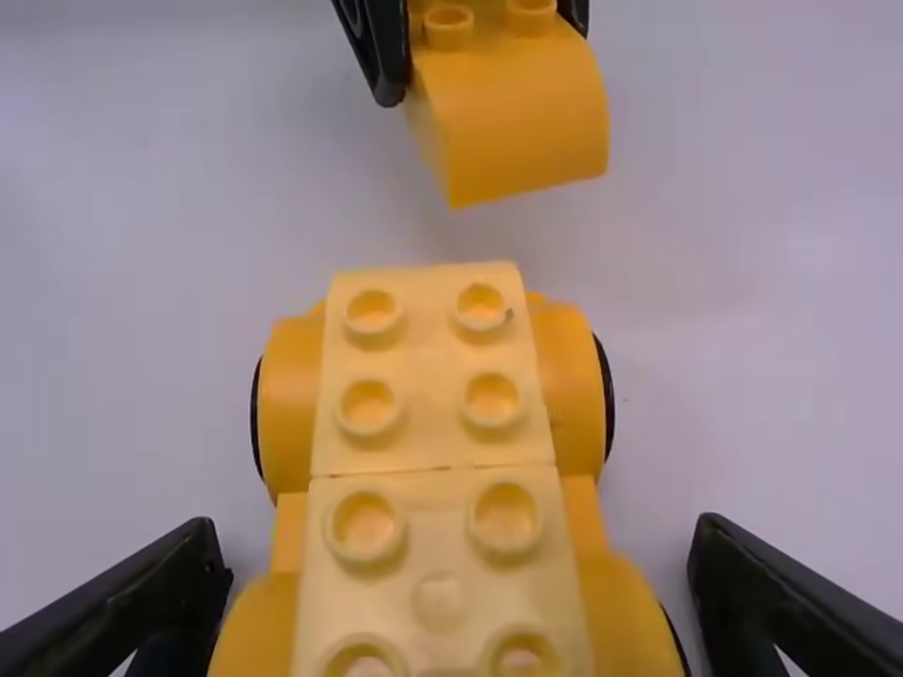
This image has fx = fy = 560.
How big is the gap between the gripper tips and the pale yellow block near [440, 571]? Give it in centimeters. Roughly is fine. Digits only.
3
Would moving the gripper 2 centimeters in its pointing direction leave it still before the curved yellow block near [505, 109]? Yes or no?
Yes
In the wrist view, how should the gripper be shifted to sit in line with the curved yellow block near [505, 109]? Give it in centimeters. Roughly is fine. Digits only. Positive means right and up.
(+1, +7)
